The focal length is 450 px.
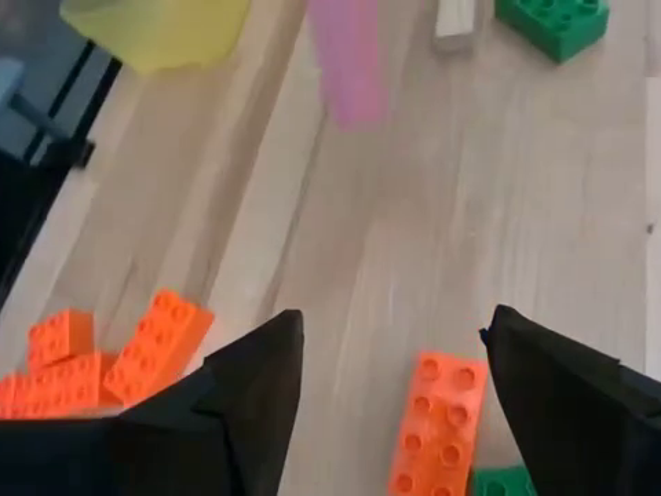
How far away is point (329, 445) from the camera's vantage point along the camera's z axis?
0.716ft

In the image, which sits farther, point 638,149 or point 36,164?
point 36,164

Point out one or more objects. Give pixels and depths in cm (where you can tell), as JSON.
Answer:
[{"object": "orange block", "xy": [439, 422], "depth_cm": 18.6}, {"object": "green block", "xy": [504, 484]}]

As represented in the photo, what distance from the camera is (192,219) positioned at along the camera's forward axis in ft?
1.027

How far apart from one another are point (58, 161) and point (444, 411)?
37.5 centimetres

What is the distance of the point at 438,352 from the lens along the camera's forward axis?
21.7 cm

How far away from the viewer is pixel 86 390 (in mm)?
260

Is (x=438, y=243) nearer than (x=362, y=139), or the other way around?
(x=438, y=243)

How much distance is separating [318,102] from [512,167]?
5.62 inches

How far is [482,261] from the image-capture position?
8.90 inches

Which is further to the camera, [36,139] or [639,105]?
[36,139]

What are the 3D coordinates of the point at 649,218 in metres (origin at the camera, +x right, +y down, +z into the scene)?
(0.153, -0.014, 0.203)

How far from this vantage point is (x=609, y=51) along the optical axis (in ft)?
0.806

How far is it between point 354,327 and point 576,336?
10.8cm

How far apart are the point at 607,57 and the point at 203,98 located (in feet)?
0.936

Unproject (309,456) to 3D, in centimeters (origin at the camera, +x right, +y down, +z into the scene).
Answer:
(-1.0, 10.3, 22.0)

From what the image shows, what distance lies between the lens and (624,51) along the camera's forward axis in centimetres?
24.2

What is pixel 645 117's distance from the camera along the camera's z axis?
0.223m
